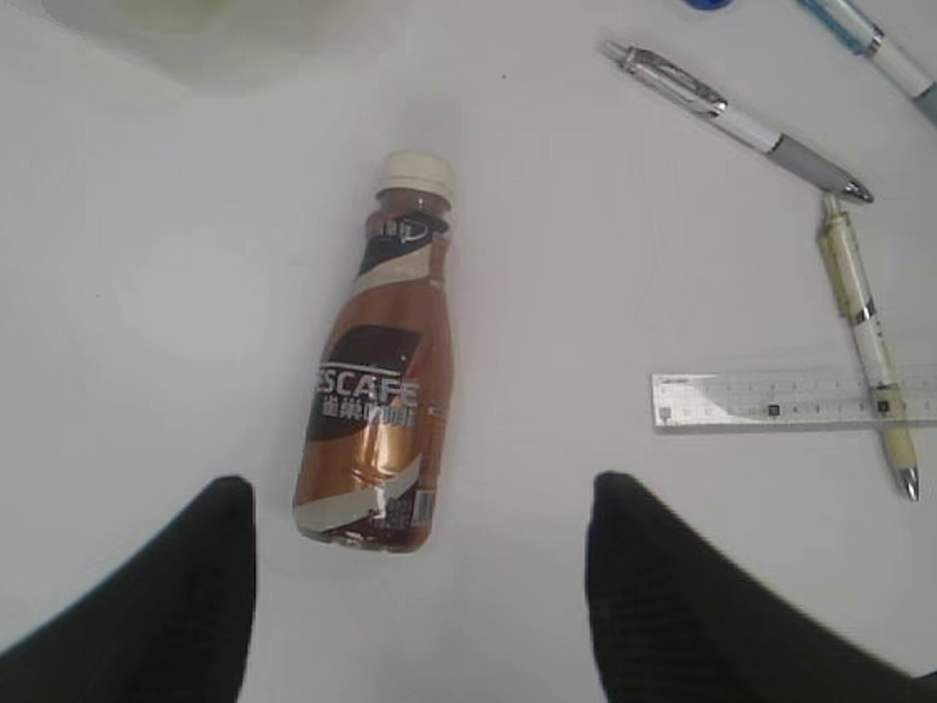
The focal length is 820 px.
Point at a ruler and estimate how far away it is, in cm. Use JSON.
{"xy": [770, 398], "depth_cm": 38.4}
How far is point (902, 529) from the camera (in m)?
0.38
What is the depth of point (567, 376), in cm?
38.0
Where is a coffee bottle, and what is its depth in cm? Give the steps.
Position in the image: (379, 386)
Endpoints: (356, 547), (425, 156)
Apparent span = √((425 − 356)² + (547 − 156)²) = 397 px
Actual span ≈ 16.1 cm
Depth = focal length × actual span / apparent span = 820 × 16.1 / 397 = 33.3 cm
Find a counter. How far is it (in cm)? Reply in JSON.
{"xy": [73, 328], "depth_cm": 36.6}
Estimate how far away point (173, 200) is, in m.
0.38
